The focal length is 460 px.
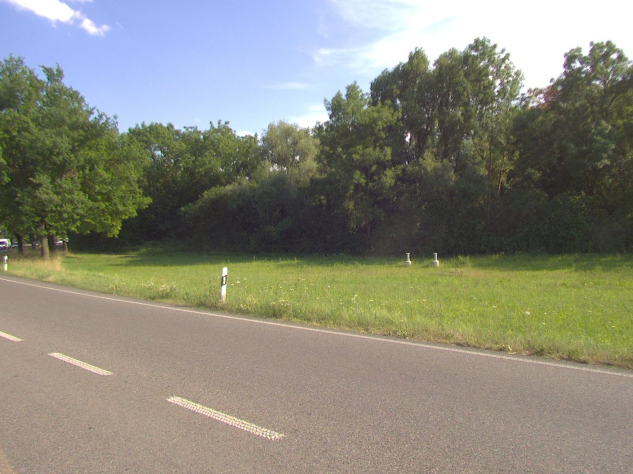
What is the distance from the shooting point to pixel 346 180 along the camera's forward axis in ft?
131

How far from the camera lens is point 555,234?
33.4 meters

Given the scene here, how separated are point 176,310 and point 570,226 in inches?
1279

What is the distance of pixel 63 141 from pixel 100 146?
7.67m

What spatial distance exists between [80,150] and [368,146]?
80.4ft

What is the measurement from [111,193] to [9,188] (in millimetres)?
7998

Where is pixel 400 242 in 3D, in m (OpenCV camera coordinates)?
(7.48, 0.48, 40.51)

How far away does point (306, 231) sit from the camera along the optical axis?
46002mm

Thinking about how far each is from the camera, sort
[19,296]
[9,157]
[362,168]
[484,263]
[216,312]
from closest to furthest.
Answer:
[216,312] → [19,296] → [484,263] → [9,157] → [362,168]

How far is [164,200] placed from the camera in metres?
68.9

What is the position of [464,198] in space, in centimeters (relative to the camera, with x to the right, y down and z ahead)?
(1180, -295, 3641)

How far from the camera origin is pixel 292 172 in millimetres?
62410

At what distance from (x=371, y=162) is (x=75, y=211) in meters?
23.3

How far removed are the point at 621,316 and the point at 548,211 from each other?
2570cm

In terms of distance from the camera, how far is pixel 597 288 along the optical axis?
17083 mm

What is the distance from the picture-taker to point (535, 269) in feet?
84.3

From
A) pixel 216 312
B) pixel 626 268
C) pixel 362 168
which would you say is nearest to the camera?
pixel 216 312

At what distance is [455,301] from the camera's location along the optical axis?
13254mm

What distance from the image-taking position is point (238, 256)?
4946cm

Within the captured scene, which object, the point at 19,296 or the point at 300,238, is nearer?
the point at 19,296

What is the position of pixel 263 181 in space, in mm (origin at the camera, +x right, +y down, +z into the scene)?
(-6820, -6889, 59550)

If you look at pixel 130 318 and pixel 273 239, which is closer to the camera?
pixel 130 318

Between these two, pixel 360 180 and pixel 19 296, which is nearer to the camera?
pixel 19 296
